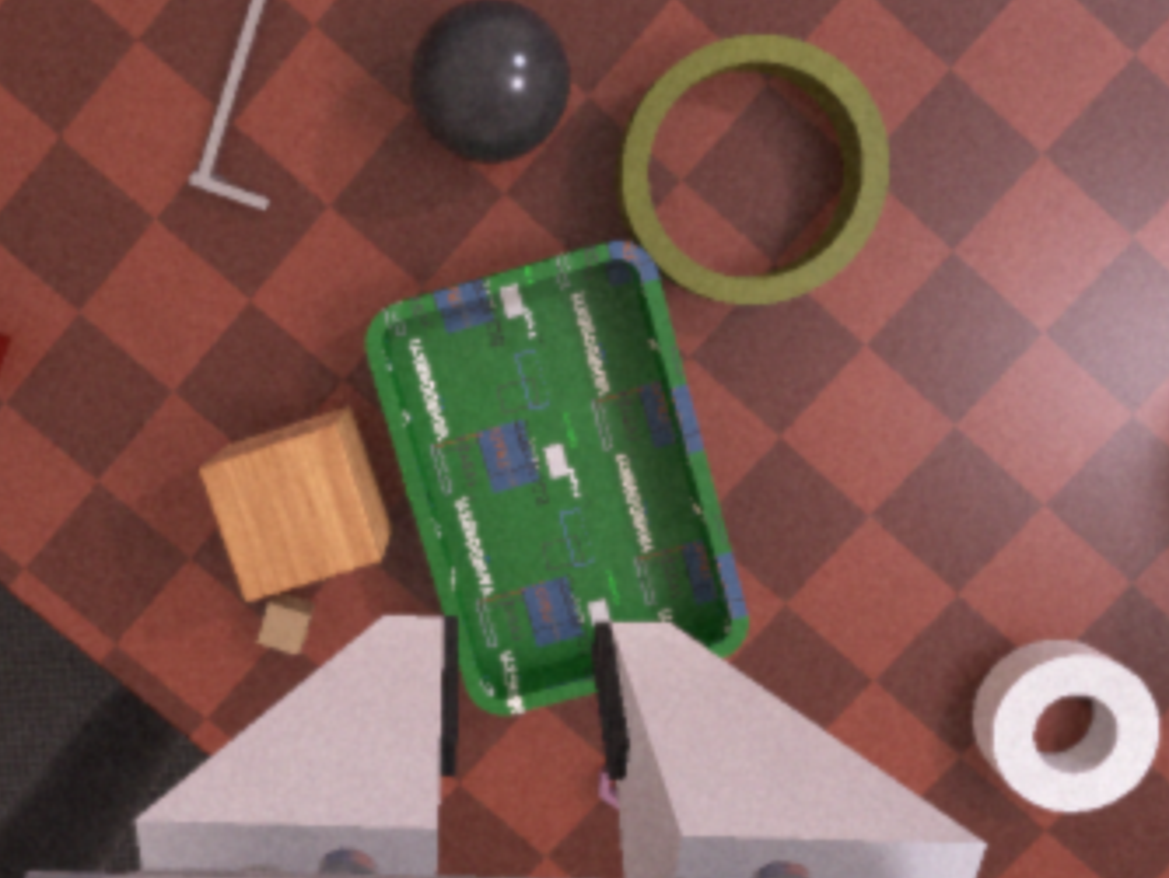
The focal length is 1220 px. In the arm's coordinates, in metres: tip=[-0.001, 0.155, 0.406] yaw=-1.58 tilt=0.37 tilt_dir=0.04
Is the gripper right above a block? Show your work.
Block: at (295, 505)
Where the gripper would land: (493, 370)
Offset right in the picture ≈ -0.068 m
Offset up in the picture ≈ -0.044 m
Picture right, in the arm's axes = (cos(yaw), sin(yaw)) = (cos(-1.58), sin(-1.58)) = (-0.009, -1.000)
Picture up, in the arm's axes = (-sin(yaw), cos(yaw)) = (1.000, -0.009)
Move = offset right × picture right + offset up × picture up = -0.068 × (-0.009, -1.000) + (-0.044) × (1.000, -0.009) = (-0.043, 0.068) m
Target = tip + move = (-0.001, 0.155) + (-0.043, 0.068) = (-0.044, 0.223) m
Distance to move = √((-0.043)² + 0.068²) = 0.080 m
Lined up (within 0.02 m)? 0.080 ≥ 0.02, so no
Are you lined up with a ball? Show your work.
Ball: at (488, 82)
Where the gripper would land: (493, 370)
Offset right in the picture ≈ -0.005 m
Offset up in the picture ≈ 0.101 m
Picture right, in the arm's axes = (cos(yaw), sin(yaw)) = (cos(-1.58), sin(-1.58)) = (-0.009, -1.000)
Picture up, in the arm's axes = (-sin(yaw), cos(yaw)) = (1.000, -0.009)
Move = offset right × picture right + offset up × picture up = -0.005 × (-0.009, -1.000) + 0.101 × (1.000, -0.009) = (0.101, 0.004) m
Target = tip + move = (-0.001, 0.155) + (0.101, 0.004) = (0.100, 0.159) m
Distance to move = √(0.101² + 0.004²) = 0.101 m
Lined up (within 0.02 m)? 0.101 ≥ 0.02, so no
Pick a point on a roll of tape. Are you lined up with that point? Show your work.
Roll of tape: at (852, 138)
Where the gripper would land: (493, 370)
Offset right in the picture ≈ 0.126 m
Offset up in the picture ≈ 0.089 m
Picture right, in the arm's axes = (cos(yaw), sin(yaw)) = (cos(-1.58), sin(-1.58)) = (-0.009, -1.000)
Picture up, in the arm's axes = (-sin(yaw), cos(yaw)) = (1.000, -0.009)
Move = offset right × picture right + offset up × picture up = 0.126 × (-0.009, -1.000) + 0.089 × (1.000, -0.009) = (0.088, -0.127) m
Target = tip + move = (-0.001, 0.155) + (0.088, -0.127) = (0.087, 0.028) m
Distance to move = √(0.088² + (-0.127)²) = 0.155 m
Lined up (within 0.02 m)? 0.155 ≥ 0.02, so no
